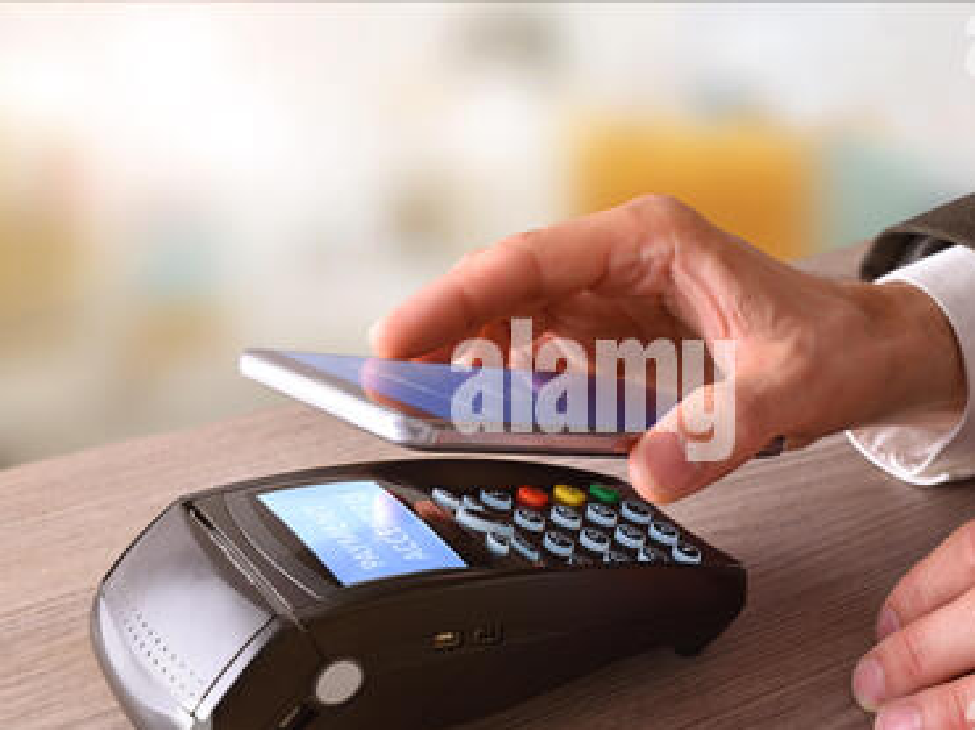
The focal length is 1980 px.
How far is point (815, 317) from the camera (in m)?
0.573
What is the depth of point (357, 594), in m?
0.460
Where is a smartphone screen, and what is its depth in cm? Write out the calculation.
Position in the image: (494, 393)
Opposite edges: (278, 351), (668, 409)
Apparent size = sqrt((668 - 278)**2 + (409 - 351)**2) = 394 px
Real size ~ 10.3 cm
Depth = focal length * real size / apparent size = 1980 * 10.3 / 394 = 51.8 cm
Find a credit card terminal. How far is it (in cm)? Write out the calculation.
Position in the image: (383, 607)
Opposite edges: (98, 660), (731, 560)
Apparent size = sqrt((731 - 98)**2 + (660 - 560)**2) = 641 px
Real size ~ 15.4 cm
Depth = focal length * real size / apparent size = 1980 * 15.4 / 641 = 47.6 cm
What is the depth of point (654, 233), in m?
0.575
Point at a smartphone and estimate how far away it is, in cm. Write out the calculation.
Position in the image: (467, 401)
Opposite edges: (241, 370), (778, 444)
Apparent size = sqrt((778 - 241)**2 + (444 - 370)**2) = 542 px
Real size ~ 13.8 cm
Depth = focal length * real size / apparent size = 1980 * 13.8 / 542 = 50.4 cm
